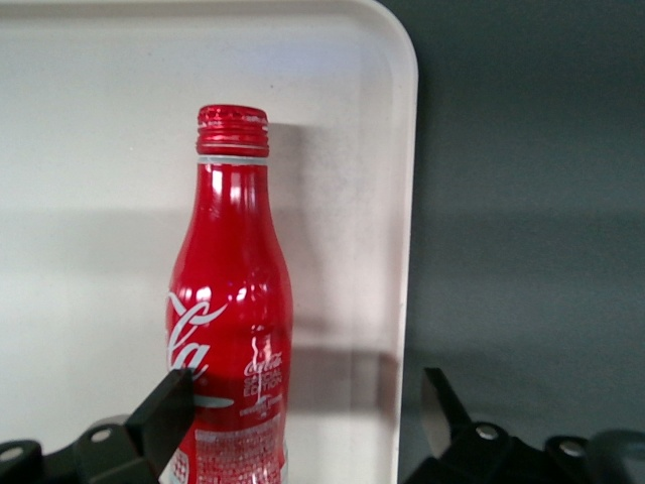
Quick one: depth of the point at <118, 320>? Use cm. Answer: 20.2
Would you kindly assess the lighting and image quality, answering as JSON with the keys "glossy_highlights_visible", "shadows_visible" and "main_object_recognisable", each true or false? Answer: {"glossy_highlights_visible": true, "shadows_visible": true, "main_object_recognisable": true}
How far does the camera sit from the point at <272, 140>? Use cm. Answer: 18.4
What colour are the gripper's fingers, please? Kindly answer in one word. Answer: Black
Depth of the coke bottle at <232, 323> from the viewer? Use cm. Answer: 14.1
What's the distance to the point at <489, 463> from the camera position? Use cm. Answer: 8.4
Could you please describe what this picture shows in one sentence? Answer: A red Coca-Cola bottle with a screw cap lies on a pale tray on a dark grey-green surface, with two black gripper fingers visible at the bottom of the view.
